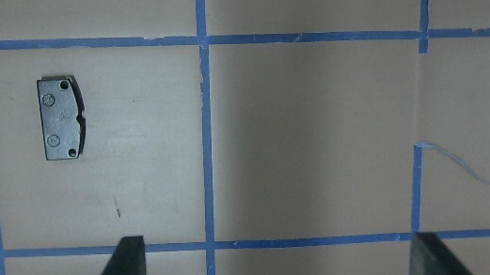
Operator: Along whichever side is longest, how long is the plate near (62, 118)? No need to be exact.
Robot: A ruler laid along the plate near (62, 118) would read about 4 inches.
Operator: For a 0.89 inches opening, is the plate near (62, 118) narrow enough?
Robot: no
